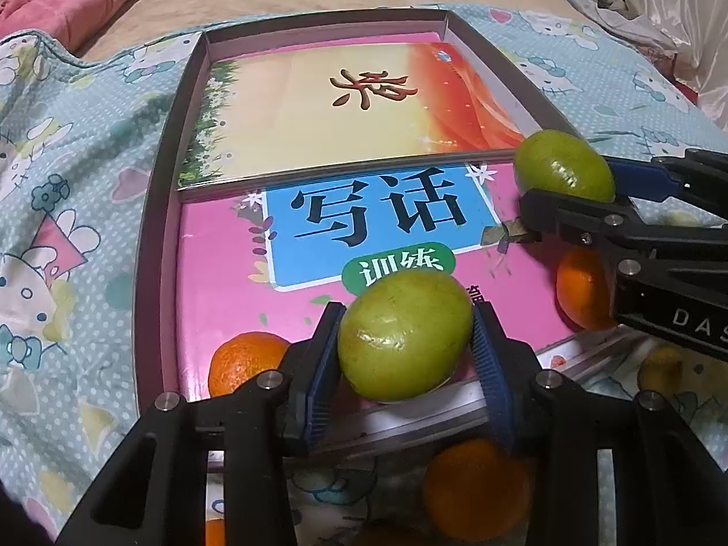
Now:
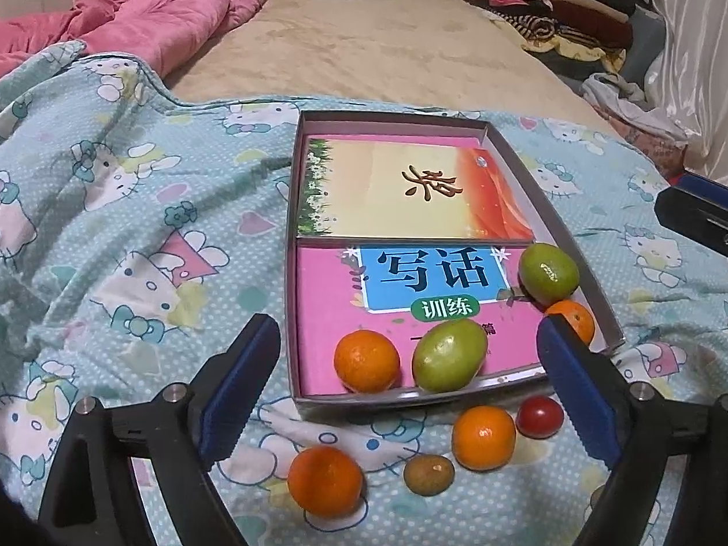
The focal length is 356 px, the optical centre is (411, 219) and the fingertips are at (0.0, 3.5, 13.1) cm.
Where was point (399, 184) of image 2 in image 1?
[325, 95]
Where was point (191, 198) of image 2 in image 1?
[60, 168]
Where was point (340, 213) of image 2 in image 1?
[239, 145]
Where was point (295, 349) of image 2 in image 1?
[169, 360]
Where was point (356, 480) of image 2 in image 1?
out of view
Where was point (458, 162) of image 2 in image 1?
[410, 58]
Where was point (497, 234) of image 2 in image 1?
[472, 145]
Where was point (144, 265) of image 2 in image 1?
[17, 268]
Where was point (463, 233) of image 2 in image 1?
[420, 147]
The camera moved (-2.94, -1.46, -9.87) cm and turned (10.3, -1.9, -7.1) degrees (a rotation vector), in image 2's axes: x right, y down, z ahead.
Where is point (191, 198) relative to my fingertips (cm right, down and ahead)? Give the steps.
In image 1: (60, 168)
Lens distortion: too large to triangulate
Estimated depth: about 24.4 cm
Right of the camera: about -17.5 cm
Down from the camera: about -1.7 cm
Offset = (right, down, depth) - fingertips = (-17.5, -1.7, 24.4) - (0.0, 3.5, 13.1) = (-17.5, -5.2, 11.3) cm
Would closing now pinch that exact spot? no
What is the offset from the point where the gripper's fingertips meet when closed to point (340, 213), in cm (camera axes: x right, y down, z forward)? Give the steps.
In image 1: (239, 145)
Lens distortion: too large to triangulate
Estimated depth: about 28.7 cm
Right of the camera = (x - centre x) * depth / focal length = (340 - 411) * 28.7 / 356 = -5.7 cm
Down from the camera = (y - centre y) * depth / focal length = (213 - 219) * 28.7 / 356 = -0.5 cm
Offset = (right, down, depth) - fingertips = (-5.7, -0.5, 28.7) - (0.0, 3.5, 13.1) = (-5.7, -4.0, 15.6) cm
Would closing now pinch that exact spot? no
